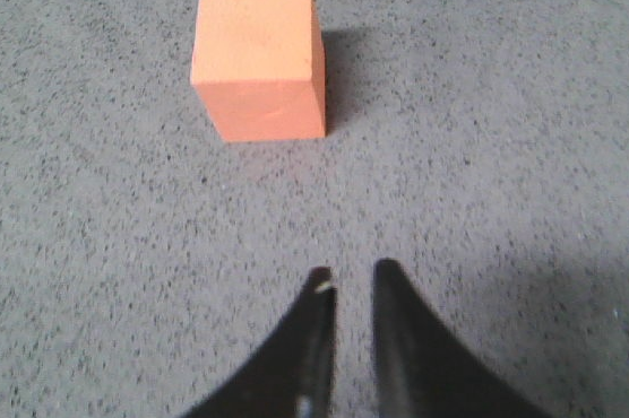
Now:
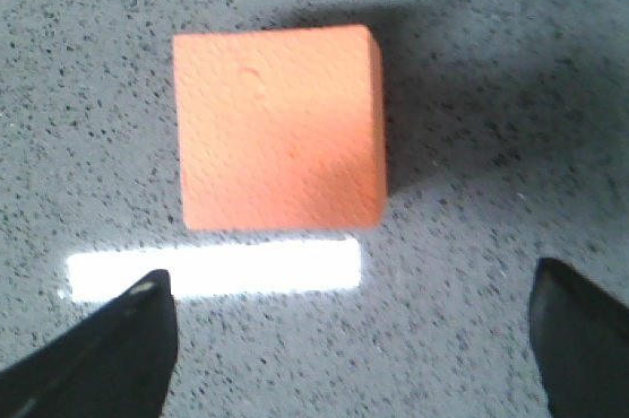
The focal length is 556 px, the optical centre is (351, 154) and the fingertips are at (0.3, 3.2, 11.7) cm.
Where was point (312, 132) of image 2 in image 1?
[274, 33]
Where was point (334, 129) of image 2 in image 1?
[287, 31]
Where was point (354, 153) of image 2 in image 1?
[298, 41]
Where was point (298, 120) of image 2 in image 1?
[266, 27]
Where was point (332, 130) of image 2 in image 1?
[286, 32]
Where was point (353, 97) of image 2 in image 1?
[300, 17]
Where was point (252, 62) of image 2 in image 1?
[244, 1]
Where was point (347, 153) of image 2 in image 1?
[294, 42]
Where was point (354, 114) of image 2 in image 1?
[300, 24]
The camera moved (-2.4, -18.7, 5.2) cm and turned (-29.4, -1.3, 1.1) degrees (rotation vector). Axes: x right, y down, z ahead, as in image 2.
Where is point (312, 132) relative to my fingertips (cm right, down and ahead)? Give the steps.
Same point in image 1: (274, 33)
Lens distortion: small
With the camera's turn undone = (274, 33) rotated by (29.4, 1.3, -1.1) degrees = (259, -338)
Parallax in y = -338 - 132 = -470 px
Pixels from centre = -338 - 154 = -492 px
Depth = (focal length * move down - pixels from centre * move ahead) / parallax = (556 * (-18.7) - (-492) * 5.2) / (-470) = (-10397.2 - (-2558.4)) / (-470) = -7838.8 / (-470) = 16.7 cm
Right of the camera = (x - centre x) * depth / focal length = (312 - 351) * 16.7 / 556 = -1.2 cm
Down from the camera = (y - centre y) * depth / focal length = (132 - 154) * 16.7 / 556 = -0.7 cm
From the fingertips = (right, down, depth) - fingertips = (-1.2, -0.7, 16.7) - (0.3, 3.2, 11.7) = (-1.5, -3.9, 5.0) cm
Would closing now pinch that exact spot? no
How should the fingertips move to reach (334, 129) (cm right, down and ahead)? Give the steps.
Same point in image 1: (287, 31)
Lens distortion: small
With the camera's turn undone = (287, 31) rotated by (29.4, 1.3, -1.1) degrees = (276, -342)
Parallax in y = -342 - 129 = -471 px
Pixels from centre = -342 - 154 = -496 px
Depth = (focal length * move down - pixels from centre * move ahead) / parallax = (556 * (-18.7) - (-496) * 5.2) / (-471) = (-10397.2 - (-2579.2)) / (-471) = -7818 / (-471) = 16.6 cm
Right of the camera = (x - centre x) * depth / focal length = (334 - 351) * 16.6 / 556 = -0.5 cm
Down from the camera = (y - centre y) * depth / focal length = (129 - 154) * 16.6 / 556 = -0.7 cm
From the fingertips = (right, down, depth) - fingertips = (-0.5, -0.7, 16.6) - (0.3, 3.2, 11.7) = (-0.8, -3.9, 4.9) cm
Would closing now pinch that exact spot? no
